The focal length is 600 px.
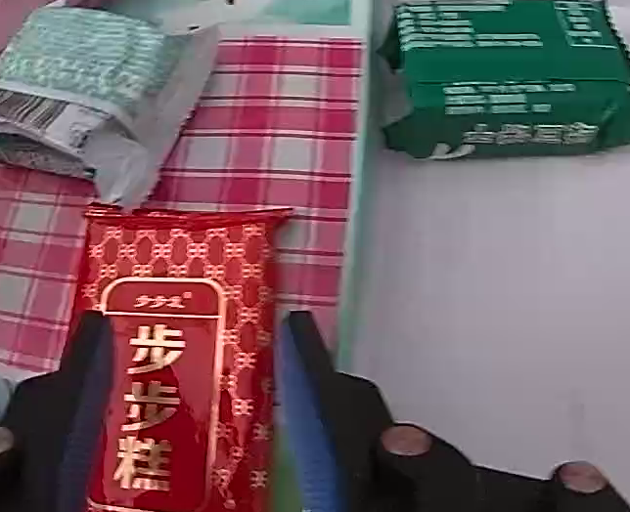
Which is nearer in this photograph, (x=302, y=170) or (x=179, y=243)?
(x=179, y=243)

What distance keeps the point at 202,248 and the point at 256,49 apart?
81 mm

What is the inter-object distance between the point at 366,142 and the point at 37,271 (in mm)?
103

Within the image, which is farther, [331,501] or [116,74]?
[116,74]

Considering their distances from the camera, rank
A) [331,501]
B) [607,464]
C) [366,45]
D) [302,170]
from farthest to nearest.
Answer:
[302,170] → [366,45] → [607,464] → [331,501]

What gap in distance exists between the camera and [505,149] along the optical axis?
16.5 centimetres

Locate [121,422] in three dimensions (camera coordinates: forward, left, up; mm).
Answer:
(138, 45, -42)

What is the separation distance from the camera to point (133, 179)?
0.164m

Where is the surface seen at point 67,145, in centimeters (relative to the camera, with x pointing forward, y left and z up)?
(15.3, 6.7, 3.0)

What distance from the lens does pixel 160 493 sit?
0.132 meters

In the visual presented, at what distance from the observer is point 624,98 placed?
0.151 metres

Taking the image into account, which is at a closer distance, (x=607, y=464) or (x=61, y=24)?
(x=607, y=464)

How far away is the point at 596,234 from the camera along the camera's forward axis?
0.525 feet

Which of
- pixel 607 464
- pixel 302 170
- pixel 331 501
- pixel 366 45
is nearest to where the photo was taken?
pixel 331 501

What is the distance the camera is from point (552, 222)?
16.3 centimetres

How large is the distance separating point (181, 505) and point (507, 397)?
83 mm

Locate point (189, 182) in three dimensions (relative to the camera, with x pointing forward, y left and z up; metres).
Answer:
(0.177, 0.038, 0.022)

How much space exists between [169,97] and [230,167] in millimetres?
28

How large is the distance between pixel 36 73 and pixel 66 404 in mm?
123

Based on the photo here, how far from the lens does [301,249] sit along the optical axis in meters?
0.167

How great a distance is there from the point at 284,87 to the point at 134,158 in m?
0.056

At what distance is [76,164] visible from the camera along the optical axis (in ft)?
0.546

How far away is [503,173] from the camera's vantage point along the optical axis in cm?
17.0
